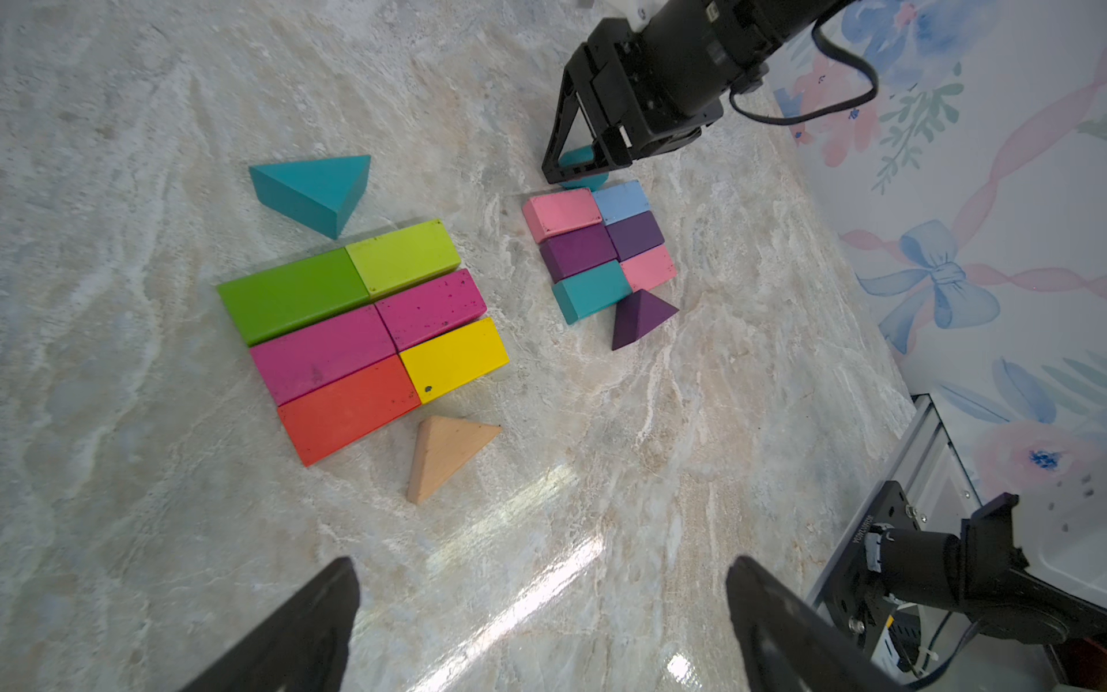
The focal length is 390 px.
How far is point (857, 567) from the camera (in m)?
0.380
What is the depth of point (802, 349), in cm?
43.8
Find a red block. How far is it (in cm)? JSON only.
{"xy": [336, 414], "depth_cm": 19.2}
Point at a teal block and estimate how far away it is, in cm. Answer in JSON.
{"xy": [313, 191], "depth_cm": 19.7}
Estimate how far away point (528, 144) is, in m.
0.313
